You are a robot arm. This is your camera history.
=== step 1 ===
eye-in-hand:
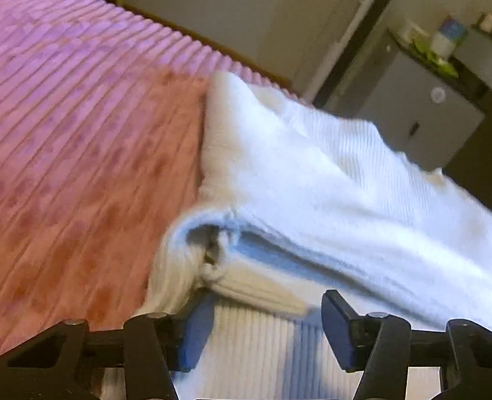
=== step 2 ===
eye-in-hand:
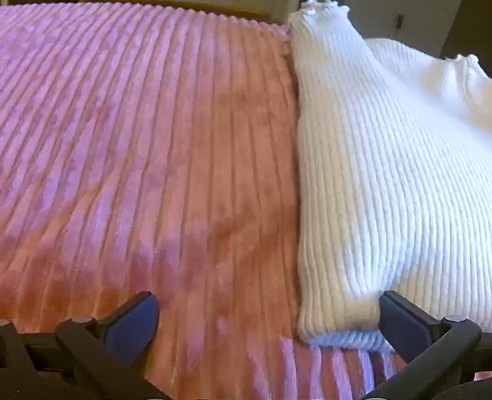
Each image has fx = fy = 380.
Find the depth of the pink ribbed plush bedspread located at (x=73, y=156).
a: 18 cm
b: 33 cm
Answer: a: 18 cm
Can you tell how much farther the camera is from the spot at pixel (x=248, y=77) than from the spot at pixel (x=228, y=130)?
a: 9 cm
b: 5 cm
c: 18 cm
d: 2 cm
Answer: b: 5 cm
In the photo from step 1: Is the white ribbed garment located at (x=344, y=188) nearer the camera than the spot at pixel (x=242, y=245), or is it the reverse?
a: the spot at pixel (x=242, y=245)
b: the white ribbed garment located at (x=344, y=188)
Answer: a: the spot at pixel (x=242, y=245)
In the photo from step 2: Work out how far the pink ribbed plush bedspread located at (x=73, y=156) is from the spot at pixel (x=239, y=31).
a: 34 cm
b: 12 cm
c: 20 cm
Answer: c: 20 cm
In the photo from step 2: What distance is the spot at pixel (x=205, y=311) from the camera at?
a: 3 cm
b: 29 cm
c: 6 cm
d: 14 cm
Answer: d: 14 cm
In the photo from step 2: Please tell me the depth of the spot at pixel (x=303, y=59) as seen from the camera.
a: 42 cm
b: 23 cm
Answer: b: 23 cm
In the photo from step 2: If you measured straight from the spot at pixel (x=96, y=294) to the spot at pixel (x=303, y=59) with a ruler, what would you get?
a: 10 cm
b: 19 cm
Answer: b: 19 cm
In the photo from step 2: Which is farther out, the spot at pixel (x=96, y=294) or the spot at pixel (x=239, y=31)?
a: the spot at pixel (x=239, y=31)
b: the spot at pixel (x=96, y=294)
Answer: a: the spot at pixel (x=239, y=31)
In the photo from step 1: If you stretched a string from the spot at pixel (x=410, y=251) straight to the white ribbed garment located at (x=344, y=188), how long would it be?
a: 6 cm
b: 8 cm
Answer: a: 6 cm
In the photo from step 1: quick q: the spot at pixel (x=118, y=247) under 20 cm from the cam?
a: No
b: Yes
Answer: b: Yes
